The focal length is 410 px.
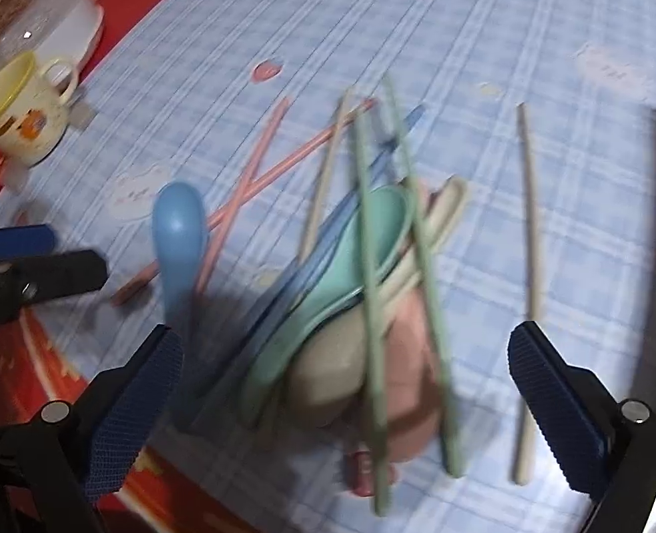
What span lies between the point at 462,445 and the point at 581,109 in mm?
224

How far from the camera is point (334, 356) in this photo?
0.190 metres

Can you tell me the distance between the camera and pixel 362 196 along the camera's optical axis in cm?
21.7

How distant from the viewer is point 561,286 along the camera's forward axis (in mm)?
192

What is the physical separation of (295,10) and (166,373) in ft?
1.126

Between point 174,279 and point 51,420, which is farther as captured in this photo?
point 174,279

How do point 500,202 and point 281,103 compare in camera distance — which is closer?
point 500,202

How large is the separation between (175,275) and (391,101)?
18.0 cm

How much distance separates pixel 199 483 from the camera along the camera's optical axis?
19.9cm

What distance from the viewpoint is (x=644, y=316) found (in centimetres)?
17.3

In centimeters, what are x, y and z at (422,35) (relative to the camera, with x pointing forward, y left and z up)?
(27.8, -7.4, 17.9)

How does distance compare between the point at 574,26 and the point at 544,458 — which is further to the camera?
the point at 574,26

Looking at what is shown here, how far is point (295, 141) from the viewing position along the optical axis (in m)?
0.265

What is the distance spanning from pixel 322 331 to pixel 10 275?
14.1cm

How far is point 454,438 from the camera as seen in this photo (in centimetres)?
17.6

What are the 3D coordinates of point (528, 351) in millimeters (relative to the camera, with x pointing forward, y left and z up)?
(99, -53, -24)

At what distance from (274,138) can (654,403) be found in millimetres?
288

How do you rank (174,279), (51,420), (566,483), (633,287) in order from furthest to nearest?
(174,279) > (633,287) > (566,483) > (51,420)

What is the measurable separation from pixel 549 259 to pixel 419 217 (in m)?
0.077

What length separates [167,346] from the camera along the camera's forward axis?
0.352 ft

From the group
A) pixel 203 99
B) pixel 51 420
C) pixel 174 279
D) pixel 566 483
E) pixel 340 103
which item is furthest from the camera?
pixel 203 99

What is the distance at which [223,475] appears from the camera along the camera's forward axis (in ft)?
0.650

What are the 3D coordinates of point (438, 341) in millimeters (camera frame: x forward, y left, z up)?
(188, -52, -36)
